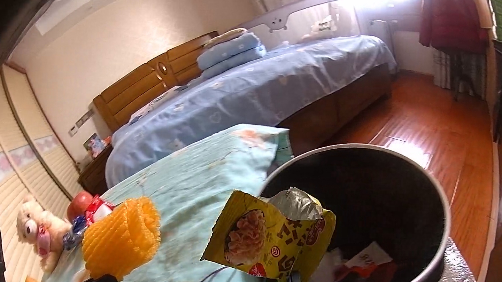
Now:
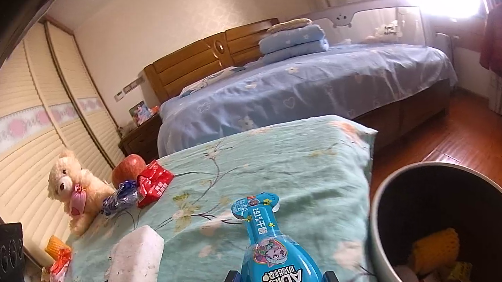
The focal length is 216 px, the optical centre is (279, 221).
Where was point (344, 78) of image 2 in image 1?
[268, 83]
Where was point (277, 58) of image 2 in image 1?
[216, 72]
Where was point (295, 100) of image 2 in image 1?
[221, 114]
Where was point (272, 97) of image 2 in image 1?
[198, 115]
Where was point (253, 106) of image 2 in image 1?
[181, 128]
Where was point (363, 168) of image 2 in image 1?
[263, 169]
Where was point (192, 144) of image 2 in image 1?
[131, 173]
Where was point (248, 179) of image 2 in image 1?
[161, 199]
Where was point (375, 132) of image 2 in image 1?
[285, 130]
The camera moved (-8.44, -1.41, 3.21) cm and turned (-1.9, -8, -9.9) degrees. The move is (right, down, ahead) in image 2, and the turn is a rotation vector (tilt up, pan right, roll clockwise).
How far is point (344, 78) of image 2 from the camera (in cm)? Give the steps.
In image 1: (268, 83)
Lens distortion: too large to triangulate
Estimated depth ≈ 58.2 cm
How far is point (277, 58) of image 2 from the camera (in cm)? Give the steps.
In image 1: (216, 72)
Lens distortion: too large to triangulate
Estimated depth ≈ 134.7 cm
